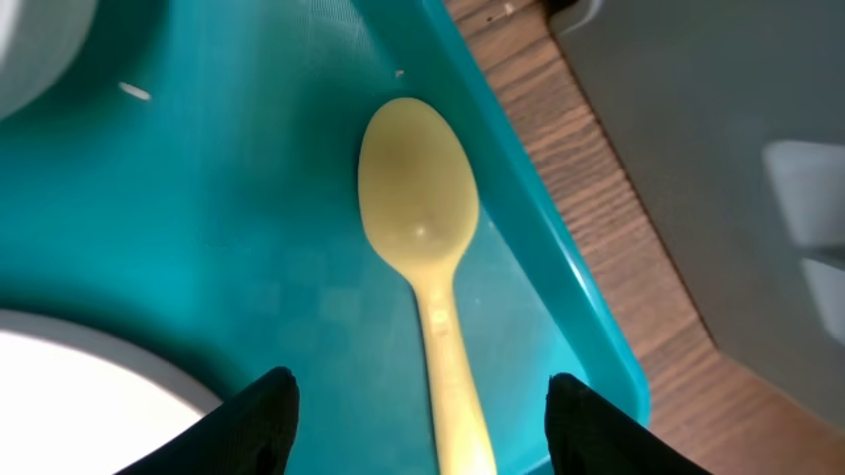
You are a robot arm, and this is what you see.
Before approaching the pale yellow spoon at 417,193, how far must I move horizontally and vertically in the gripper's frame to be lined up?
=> 1 mm to the left and 32 mm up
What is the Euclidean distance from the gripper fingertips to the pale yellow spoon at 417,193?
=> 51 mm
